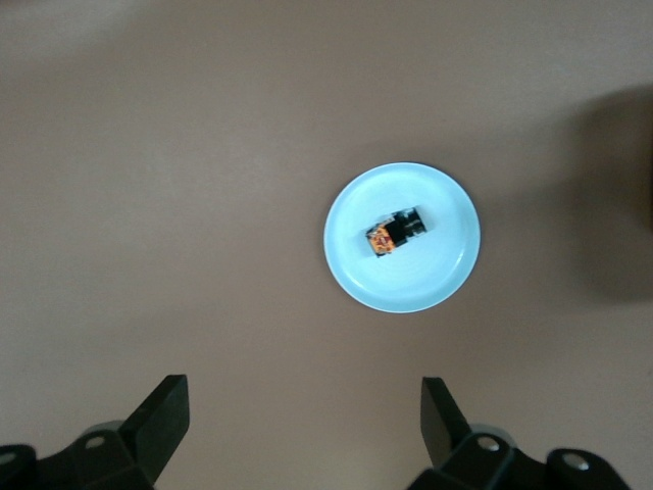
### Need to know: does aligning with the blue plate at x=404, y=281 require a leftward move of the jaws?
no

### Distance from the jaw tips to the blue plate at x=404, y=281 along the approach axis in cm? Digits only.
33.8

